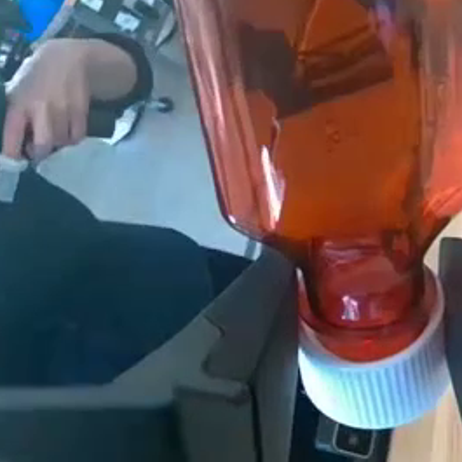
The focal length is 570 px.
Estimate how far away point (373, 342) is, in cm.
9.2
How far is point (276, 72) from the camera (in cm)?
7.4
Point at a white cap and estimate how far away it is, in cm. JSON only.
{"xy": [375, 394], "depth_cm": 9.5}
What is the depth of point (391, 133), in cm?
7.8
